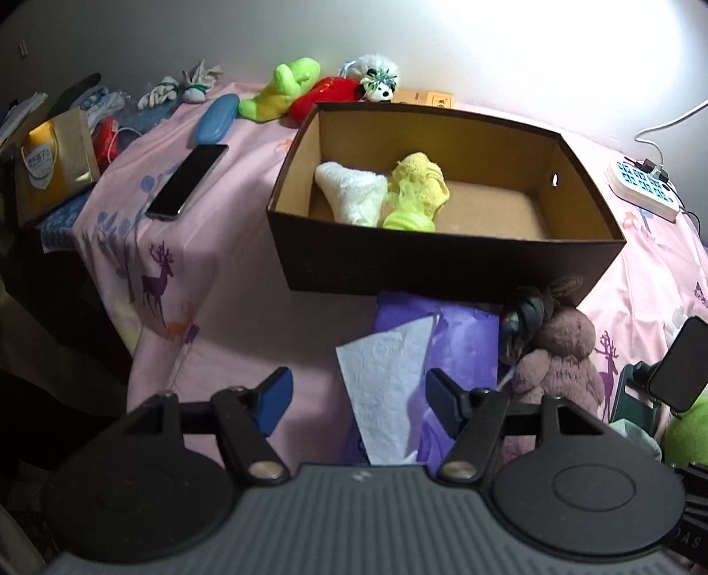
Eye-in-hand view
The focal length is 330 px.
### Say which is more distant from the camera: the surface at (210, 224) or the surface at (572, 237).
the surface at (210, 224)

### How far is the surface at (252, 323) to the surface at (572, 237)?
I'd say 14.5 inches.

### Tell me the distance between the camera and the surface at (529, 247).
It's 9.2 inches away.

### How far off is the surface at (608, 188) from whoever took this picture?
Looks like 18.0 inches.

